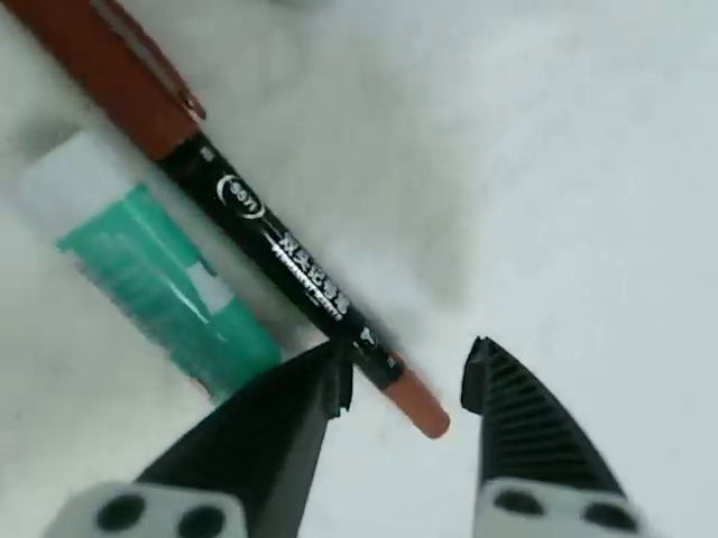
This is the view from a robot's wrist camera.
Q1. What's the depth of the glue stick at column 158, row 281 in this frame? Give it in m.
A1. 0.116 metres

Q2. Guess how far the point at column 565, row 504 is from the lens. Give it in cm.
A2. 7.6 centimetres

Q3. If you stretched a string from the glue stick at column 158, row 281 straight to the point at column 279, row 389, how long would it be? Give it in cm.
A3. 3.7 centimetres

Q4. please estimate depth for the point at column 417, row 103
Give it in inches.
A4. 5.3 inches

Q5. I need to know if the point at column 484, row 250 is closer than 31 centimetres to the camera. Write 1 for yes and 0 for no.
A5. 1

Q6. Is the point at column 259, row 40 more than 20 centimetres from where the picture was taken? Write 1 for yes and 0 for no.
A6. 0

